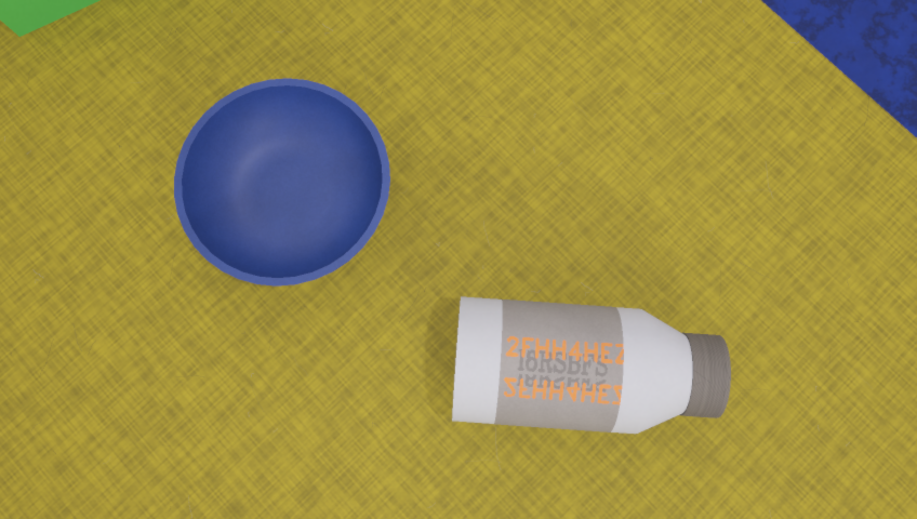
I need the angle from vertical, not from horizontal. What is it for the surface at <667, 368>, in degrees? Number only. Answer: 63
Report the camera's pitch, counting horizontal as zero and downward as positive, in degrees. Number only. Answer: 78
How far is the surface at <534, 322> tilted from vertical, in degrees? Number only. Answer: 56
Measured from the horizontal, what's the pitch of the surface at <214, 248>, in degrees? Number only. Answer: 68
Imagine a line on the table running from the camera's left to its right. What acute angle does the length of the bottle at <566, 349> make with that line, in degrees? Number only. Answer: 4
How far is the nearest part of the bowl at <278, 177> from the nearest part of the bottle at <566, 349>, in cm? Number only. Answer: 4.0
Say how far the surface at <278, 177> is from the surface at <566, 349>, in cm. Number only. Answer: 13.8
